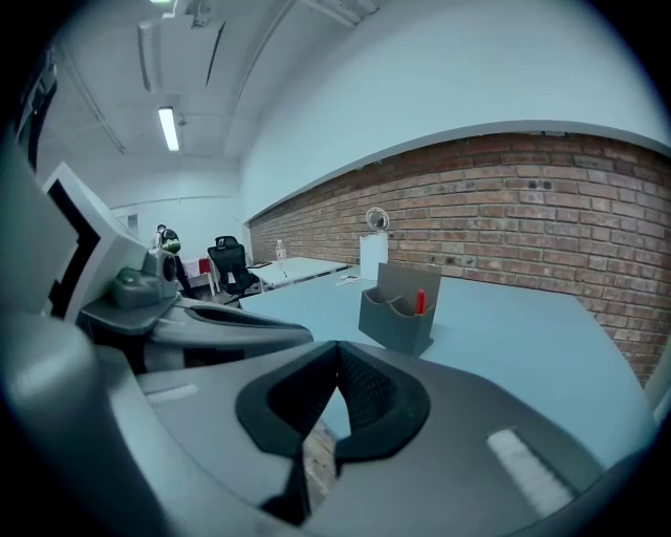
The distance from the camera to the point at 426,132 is 20.0 inches.
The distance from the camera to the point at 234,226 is 127.6 inches.
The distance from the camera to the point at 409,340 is 10.0 inches.
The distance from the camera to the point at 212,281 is 99.9 inches.
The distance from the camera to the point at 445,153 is 22.6 inches.
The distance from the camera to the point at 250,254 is 136.3 inches.
